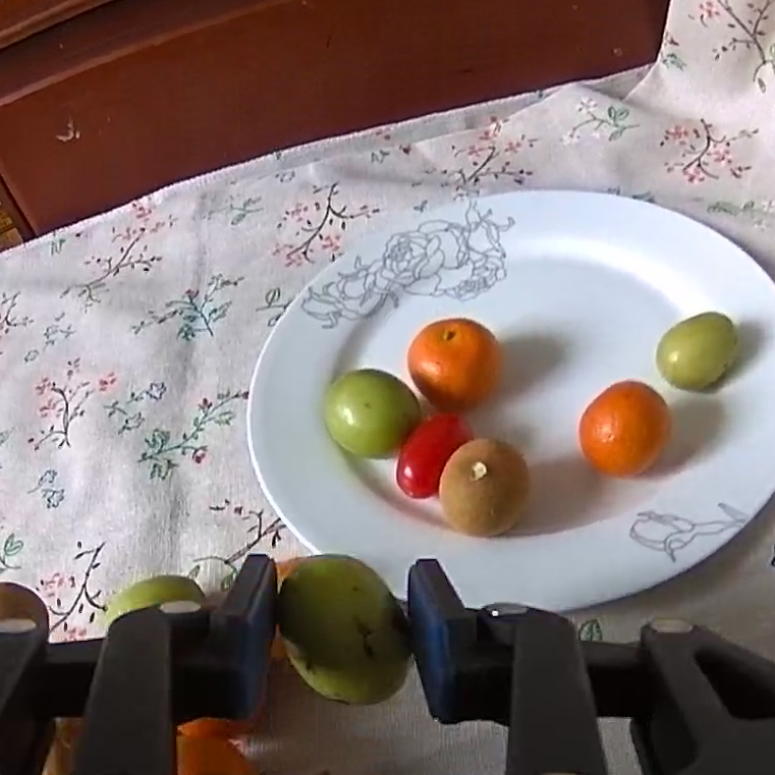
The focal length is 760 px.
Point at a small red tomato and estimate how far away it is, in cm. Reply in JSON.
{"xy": [440, 435], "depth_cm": 24.0}
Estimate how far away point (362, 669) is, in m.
0.129
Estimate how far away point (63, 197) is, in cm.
43.9
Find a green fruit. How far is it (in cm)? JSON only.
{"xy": [373, 412], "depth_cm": 24.7}
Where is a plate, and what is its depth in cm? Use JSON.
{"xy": [576, 279], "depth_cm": 29.6}
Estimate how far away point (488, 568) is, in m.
0.214
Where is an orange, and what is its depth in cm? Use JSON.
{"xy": [627, 422], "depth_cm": 21.3}
